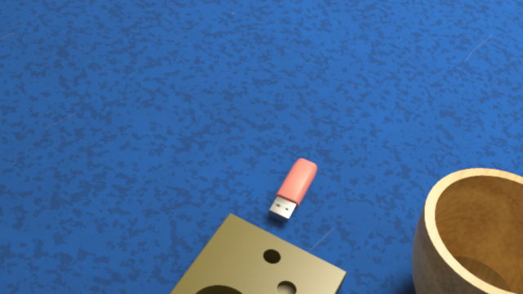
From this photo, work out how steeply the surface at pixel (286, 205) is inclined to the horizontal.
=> 1°.
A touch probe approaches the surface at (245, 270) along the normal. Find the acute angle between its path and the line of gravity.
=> 0°.
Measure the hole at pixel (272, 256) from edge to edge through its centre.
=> 1 centimetre.
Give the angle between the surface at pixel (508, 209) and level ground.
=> 83°.
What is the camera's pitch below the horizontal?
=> 45°.
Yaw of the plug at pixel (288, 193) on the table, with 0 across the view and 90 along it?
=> 67°.
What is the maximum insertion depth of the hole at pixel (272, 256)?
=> 1 centimetre.
